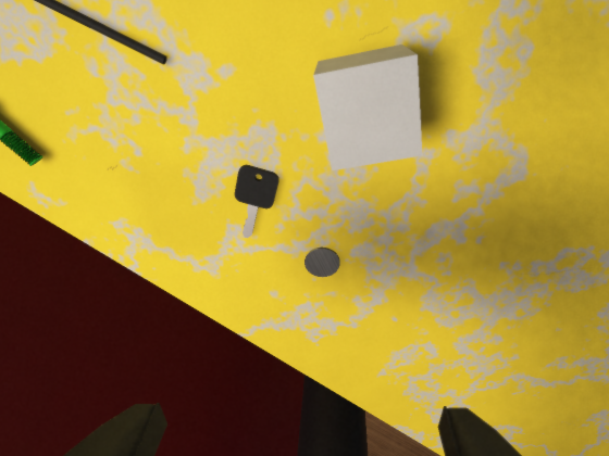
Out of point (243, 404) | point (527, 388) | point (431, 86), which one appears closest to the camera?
point (431, 86)

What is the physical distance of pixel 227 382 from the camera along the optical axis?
0.633 meters

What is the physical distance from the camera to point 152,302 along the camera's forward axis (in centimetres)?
64.2

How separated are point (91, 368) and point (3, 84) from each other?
1.422 ft

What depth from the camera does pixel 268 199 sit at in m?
0.209

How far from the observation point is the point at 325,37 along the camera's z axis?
0.168 meters

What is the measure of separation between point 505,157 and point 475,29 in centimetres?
6.5

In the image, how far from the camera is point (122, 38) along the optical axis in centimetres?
17.3

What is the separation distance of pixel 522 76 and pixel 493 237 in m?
0.090

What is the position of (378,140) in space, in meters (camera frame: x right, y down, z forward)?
(0.031, -0.036, 0.150)

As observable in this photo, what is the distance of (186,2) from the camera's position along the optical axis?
0.167 metres

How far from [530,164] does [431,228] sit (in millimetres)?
62

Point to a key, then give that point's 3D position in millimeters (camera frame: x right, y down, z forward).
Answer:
(255, 192), at (-27, -19, 207)

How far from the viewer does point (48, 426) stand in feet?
1.437

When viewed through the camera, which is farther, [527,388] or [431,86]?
[527,388]

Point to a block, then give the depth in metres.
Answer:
[370, 106], 0.144 metres

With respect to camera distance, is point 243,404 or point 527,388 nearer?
point 527,388

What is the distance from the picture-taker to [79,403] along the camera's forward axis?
0.473 metres

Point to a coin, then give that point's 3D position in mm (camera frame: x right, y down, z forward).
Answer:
(322, 262), at (12, 22, 229)

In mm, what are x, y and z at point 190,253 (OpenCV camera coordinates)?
(-71, 16, 236)
